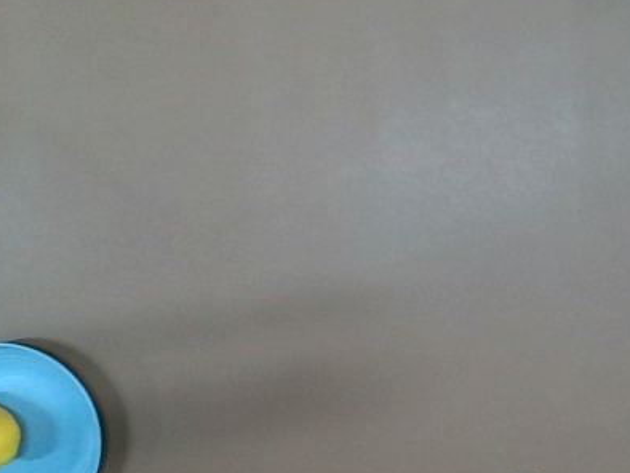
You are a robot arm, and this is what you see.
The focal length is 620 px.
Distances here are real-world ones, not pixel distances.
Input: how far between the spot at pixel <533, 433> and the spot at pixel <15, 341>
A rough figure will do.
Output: 54 centimeters
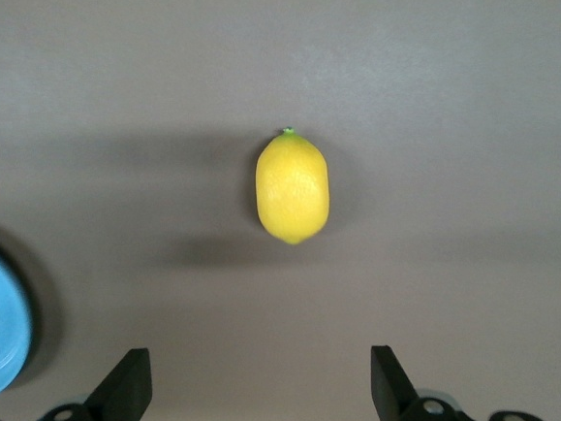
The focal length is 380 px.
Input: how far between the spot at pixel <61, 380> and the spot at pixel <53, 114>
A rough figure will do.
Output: 28 centimeters
